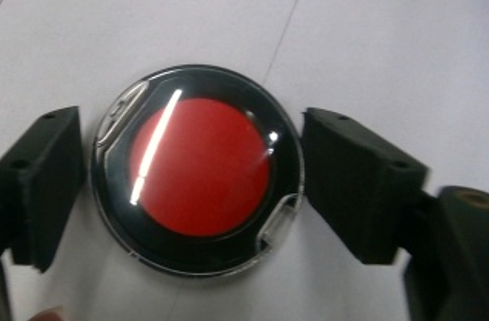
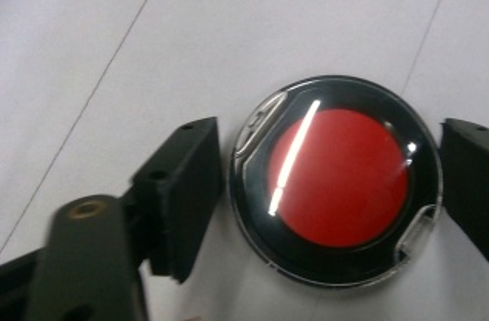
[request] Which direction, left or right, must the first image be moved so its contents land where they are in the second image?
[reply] right
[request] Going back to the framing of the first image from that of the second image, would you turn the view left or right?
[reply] right
